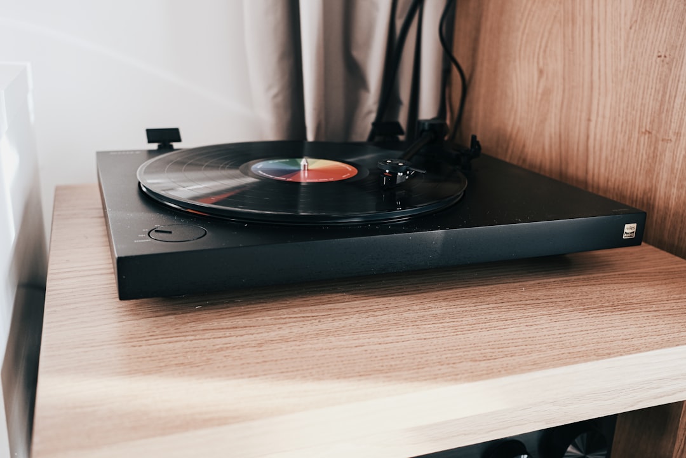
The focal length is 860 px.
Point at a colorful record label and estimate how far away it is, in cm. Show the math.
Position in the image: (303, 170)
Edges: (250, 168), (356, 171)
Size in pixels = √((356 − 250)² + (171 − 168)²) = 106 px
Actual size ≈ 10.4 cm
Distance from the camera = focal length × actual size ÷ size in pixels = 860 × 10.4 ÷ 106 = 84.4 cm
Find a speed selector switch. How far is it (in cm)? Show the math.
Position in the image: (177, 233)
Edges: (147, 233), (206, 232)
Size in pixels = √((206 − 147)² + (233 − 232)²) = 59 px
Actual size ≈ 4.6 cm
Distance from the camera = focal length × actual size ÷ size in pixels = 860 × 4.6 ÷ 59 = 67.1 cm
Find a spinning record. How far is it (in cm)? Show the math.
Position in the image: (297, 182)
Edges: (138, 177), (462, 188)
Size in pixels = √((462 − 138)² + (188 − 177)²) = 324 px
Actual size ≈ 29.5 cm
Distance from the camera = focal length × actual size ÷ size in pixels = 860 × 29.5 ÷ 324 = 78.3 cm
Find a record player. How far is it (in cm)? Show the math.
Position in the image: (331, 214)
Edges: (105, 214), (644, 214)
Size in pixels = 644 − 105 = 539 px
Actual size ≈ 46.2 cm
Distance from the camera = focal length × actual size ÷ size in pixels = 860 × 46.2 ÷ 539 = 73.7 cm
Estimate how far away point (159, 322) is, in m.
0.665
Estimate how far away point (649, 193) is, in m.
0.885
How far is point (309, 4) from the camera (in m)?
1.080
